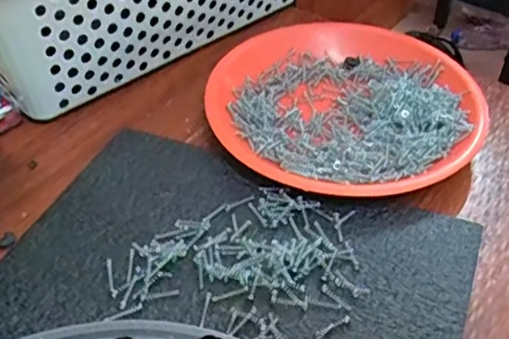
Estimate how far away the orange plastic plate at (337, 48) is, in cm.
41.8
